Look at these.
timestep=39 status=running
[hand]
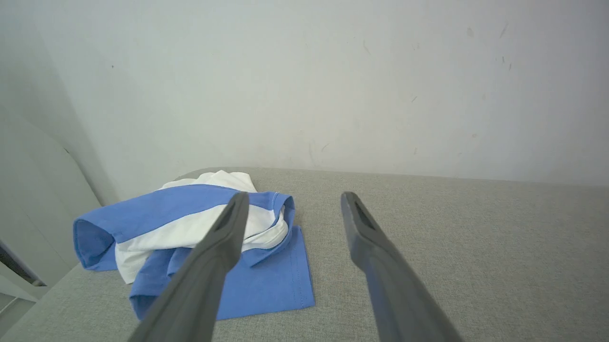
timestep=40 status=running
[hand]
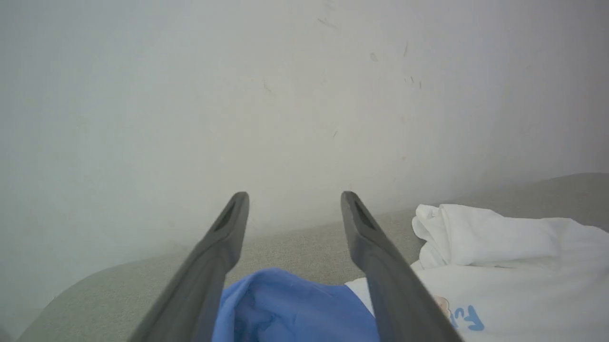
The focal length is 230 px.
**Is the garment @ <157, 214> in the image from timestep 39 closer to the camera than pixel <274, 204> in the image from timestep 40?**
Yes

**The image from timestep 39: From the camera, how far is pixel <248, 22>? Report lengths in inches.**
About 20.2 inches

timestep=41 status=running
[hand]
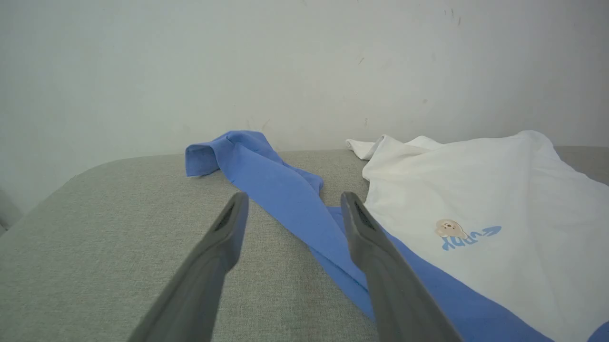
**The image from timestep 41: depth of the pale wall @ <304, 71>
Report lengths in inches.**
About 18.7 inches

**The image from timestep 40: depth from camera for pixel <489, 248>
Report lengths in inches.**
About 9.0 inches

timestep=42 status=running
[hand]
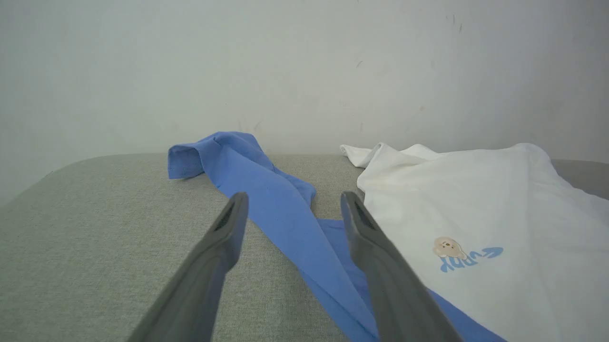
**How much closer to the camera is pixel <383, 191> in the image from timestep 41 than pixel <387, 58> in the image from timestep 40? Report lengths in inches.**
7.0 inches

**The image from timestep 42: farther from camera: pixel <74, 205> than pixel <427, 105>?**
No

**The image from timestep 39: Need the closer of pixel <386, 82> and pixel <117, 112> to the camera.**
Pixel <386, 82>

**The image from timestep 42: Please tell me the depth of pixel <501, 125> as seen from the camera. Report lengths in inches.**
About 21.4 inches

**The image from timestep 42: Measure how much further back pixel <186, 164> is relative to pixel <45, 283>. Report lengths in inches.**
About 4.7 inches

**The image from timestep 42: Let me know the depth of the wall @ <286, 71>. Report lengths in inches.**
About 18.0 inches

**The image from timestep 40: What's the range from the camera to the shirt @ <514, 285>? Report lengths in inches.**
About 8.5 inches

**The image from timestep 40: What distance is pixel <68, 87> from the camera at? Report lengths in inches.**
About 15.3 inches

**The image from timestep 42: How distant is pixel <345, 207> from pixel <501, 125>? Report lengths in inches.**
About 25.5 inches

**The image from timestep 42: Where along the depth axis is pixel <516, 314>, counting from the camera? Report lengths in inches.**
About 6.3 inches

